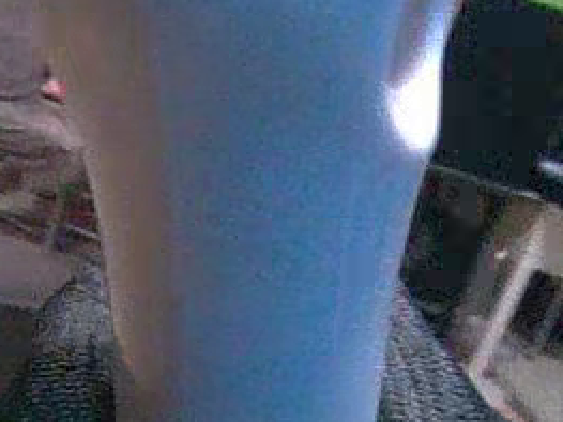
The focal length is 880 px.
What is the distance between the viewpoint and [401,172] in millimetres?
58

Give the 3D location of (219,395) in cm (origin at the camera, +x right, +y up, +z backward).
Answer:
(-0.4, -1.2, -5.6)

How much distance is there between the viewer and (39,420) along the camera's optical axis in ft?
0.211

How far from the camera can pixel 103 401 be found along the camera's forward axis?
0.066m

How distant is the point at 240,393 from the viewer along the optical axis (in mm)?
56

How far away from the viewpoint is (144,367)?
0.187ft

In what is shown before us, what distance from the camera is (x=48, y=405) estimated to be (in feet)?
0.215

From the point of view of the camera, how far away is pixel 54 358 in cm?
7.0

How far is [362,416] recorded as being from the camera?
0.196ft

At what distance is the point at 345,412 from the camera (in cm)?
5.8
